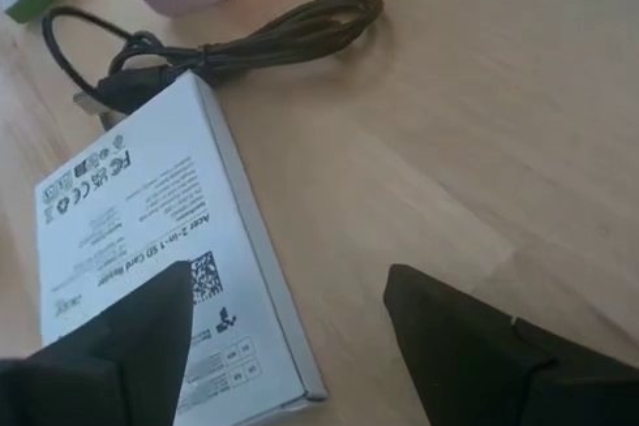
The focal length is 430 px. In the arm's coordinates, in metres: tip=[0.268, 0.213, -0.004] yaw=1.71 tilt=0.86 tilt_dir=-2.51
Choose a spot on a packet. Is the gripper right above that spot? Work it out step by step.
Packet: pixel (161, 253)
Going straight down, the gripper lands at: (327, 293)
Gap right in the picture ≈ -0.044 m
Gap up in the picture ≈ 0.012 m
Picture right, in the arm's axes = (cos(yaw), sin(yaw)) = (cos(1.71), sin(1.71)) = (-0.139, 0.990)
Picture up, in the arm's axes = (-sin(yaw), cos(yaw)) = (-0.990, -0.139)
Move = gap right × picture right + gap up × picture up = -0.044 × (-0.139, 0.990) + 0.012 × (-0.990, -0.139) = (-0.006, -0.045) m
New position = tip + move = (0.268, 0.213) + (-0.006, -0.045) = (0.262, 0.168) m
Length of the move = √((-0.006)² + (-0.045)²) = 0.045 m
Lined up (within 0.02 m)? 0.045 ≥ 0.02, so no
